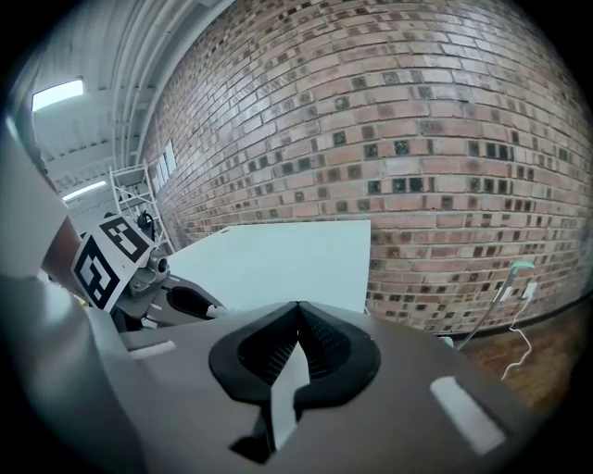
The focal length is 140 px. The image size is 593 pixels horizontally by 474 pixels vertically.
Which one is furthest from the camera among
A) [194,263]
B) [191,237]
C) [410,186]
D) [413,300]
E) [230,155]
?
[191,237]

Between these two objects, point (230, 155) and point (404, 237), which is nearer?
point (404, 237)

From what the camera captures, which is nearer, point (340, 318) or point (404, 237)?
point (340, 318)

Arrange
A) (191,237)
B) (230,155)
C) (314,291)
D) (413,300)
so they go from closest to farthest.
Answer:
(314,291)
(413,300)
(230,155)
(191,237)

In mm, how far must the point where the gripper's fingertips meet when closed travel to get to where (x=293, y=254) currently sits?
240

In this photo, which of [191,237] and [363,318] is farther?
[191,237]

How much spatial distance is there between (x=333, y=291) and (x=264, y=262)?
0.626 ft

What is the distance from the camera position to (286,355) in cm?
8.2

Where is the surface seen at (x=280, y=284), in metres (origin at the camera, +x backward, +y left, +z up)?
(-0.245, 0.032, -0.092)

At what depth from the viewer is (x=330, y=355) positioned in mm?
62

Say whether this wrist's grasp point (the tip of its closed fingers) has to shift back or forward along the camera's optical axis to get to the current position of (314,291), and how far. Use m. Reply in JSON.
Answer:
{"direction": "forward", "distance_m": 0.106}

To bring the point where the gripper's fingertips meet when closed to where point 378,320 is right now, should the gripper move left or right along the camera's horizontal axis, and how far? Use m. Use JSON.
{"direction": "right", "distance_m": 0.052}

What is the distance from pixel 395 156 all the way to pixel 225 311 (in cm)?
55.6

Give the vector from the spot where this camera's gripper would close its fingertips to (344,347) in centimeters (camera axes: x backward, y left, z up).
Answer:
(5.4, -2.9, 0.0)

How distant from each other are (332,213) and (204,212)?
97.4 centimetres

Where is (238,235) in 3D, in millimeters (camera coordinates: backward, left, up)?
(-605, 268, -6)

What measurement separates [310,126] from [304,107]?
79 mm

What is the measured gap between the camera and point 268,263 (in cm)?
32.6

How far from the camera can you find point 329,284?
0.718 ft

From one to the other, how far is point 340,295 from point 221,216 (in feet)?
2.987

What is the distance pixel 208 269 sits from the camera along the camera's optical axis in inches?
13.95

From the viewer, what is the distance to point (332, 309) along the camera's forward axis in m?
0.085

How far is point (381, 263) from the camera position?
19.96 inches

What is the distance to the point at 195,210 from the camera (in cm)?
103.9

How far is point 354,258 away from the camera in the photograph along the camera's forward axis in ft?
0.887

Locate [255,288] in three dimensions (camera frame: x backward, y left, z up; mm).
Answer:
(-247, 80, -102)

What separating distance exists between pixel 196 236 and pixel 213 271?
3.843 feet
